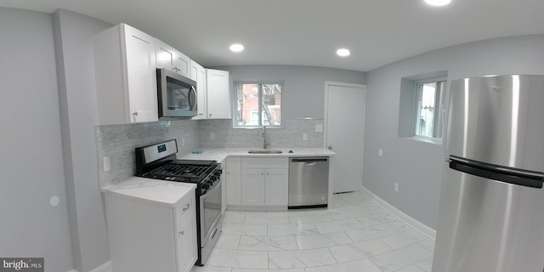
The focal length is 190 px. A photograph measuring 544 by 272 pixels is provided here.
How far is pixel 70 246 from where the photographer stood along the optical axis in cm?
167

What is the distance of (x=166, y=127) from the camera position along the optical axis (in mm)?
2574

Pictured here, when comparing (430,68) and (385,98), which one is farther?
(385,98)

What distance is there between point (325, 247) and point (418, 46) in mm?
2646

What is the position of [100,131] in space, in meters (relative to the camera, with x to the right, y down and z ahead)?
(-1.52, -0.04, 1.72)

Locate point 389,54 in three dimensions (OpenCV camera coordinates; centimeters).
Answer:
(165, -113, 271)

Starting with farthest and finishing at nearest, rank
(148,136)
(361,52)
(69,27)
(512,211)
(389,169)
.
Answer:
(389,169) → (361,52) → (148,136) → (69,27) → (512,211)

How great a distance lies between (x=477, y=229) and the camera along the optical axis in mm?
1321

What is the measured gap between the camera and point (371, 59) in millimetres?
2928

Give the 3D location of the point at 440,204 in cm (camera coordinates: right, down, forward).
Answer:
(137, 56, 158)

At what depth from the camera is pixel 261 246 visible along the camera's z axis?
2.24 m

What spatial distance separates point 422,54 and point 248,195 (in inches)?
125

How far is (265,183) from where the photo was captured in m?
3.04

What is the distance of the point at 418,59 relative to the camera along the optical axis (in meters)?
2.65

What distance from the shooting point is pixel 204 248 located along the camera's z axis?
193 cm

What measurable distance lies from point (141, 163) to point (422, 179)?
3.42 m

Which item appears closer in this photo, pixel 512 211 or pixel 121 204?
pixel 512 211

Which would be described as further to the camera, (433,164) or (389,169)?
(389,169)

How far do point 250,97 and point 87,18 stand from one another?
2.39 m

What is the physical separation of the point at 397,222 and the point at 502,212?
1.83 m

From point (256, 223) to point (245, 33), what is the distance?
7.96ft

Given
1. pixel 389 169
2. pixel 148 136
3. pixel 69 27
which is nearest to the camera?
pixel 69 27

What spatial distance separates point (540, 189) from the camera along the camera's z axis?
1119mm
